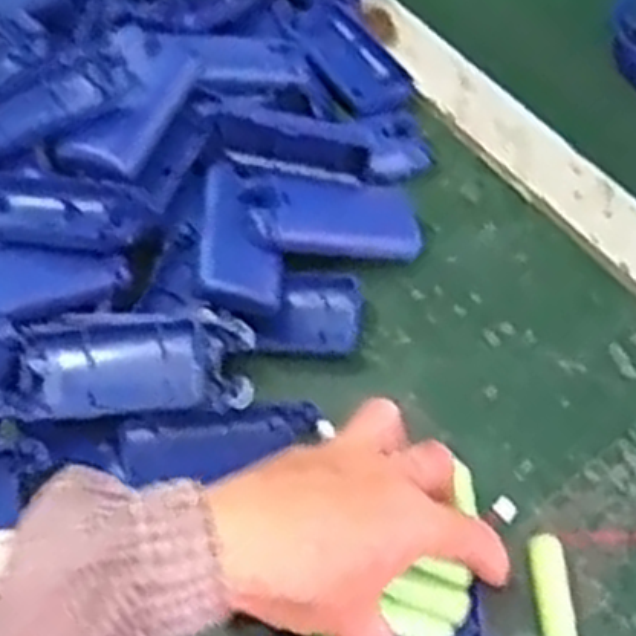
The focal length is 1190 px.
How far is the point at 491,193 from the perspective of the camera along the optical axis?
2.118 feet

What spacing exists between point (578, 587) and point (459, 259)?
0.189 metres

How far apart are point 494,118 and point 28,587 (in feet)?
1.318

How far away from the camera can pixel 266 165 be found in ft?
2.050

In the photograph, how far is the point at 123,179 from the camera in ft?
1.940

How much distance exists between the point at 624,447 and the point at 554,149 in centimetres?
18.7

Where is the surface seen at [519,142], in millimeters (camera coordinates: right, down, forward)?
(113, -98, 667)

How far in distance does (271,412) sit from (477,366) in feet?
0.350

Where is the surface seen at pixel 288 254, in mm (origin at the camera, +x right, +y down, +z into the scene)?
(-15, -32, 598)

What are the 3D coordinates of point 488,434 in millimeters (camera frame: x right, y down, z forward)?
(82, 56, 565)

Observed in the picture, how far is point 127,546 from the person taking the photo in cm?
40.3

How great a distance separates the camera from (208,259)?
1.913 feet

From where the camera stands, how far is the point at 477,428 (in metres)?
0.567

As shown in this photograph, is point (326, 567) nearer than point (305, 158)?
Yes

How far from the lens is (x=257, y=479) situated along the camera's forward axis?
1.461 ft

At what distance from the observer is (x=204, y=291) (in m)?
0.575

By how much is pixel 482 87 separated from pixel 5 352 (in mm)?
321

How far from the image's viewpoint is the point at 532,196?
64.7 cm

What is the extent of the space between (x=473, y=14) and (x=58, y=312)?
0.672 meters
